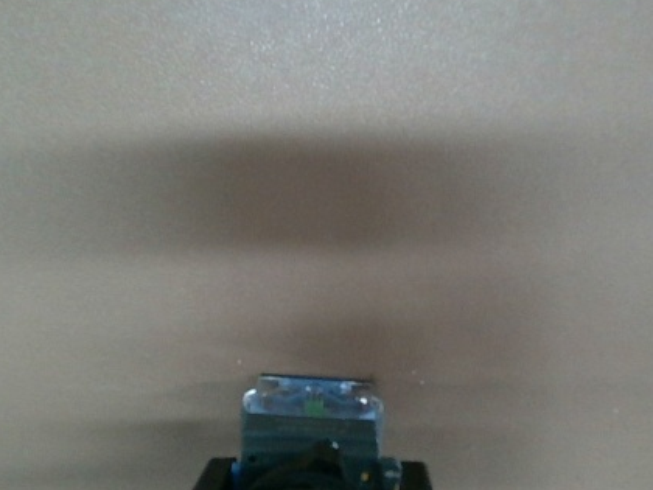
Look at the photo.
<question>From the camera's point of view, is the spot at pixel (190, 117) or the spot at pixel (126, 484) farther away?</question>
<answer>the spot at pixel (126, 484)</answer>
<question>i need the depth for the spot at pixel (622, 58)</question>
<answer>roughly 15.0 cm</answer>
<question>camera to the spot at pixel (512, 403) distance pls</question>
<answer>roughly 17.1 cm</answer>
<question>Tell me if the spot at pixel (254, 227) is beyond 35 cm from the camera. Answer yes or no.</question>
<answer>no</answer>
<question>Tell me the distance from the viewpoint to the spot at pixel (321, 129).</question>
<answer>roughly 15.7 cm</answer>
<question>Checking: how far is the spot at pixel (246, 226) from my camera right now?</question>
<answer>roughly 16.3 cm</answer>
<question>What is the Euclidean distance between the spot at pixel (190, 117) and the spot at pixel (622, 58)?</question>
<answer>roughly 11.1 cm</answer>
